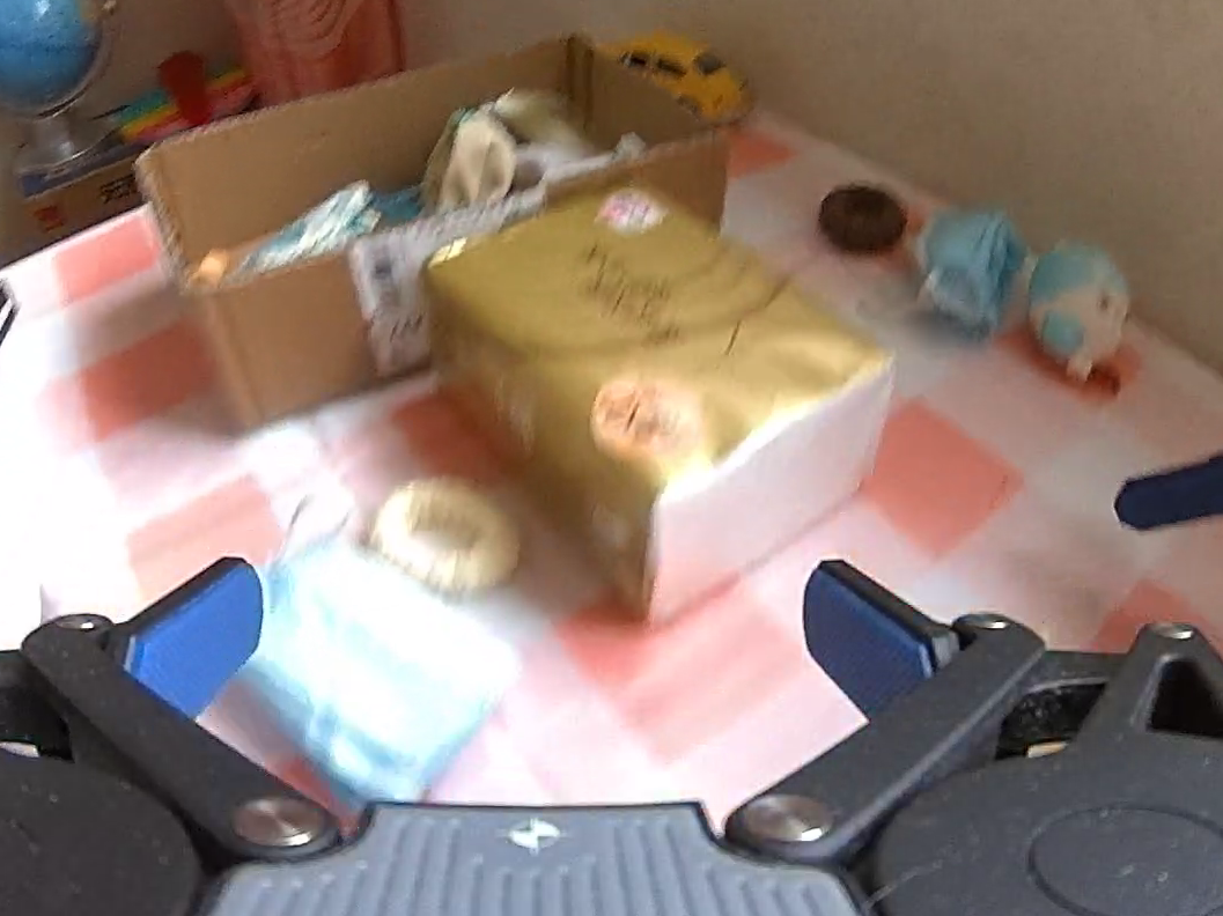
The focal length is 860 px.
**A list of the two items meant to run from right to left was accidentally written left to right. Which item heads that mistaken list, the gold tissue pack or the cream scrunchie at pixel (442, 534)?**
the cream scrunchie

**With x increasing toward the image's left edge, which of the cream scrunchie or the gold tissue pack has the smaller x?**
the gold tissue pack

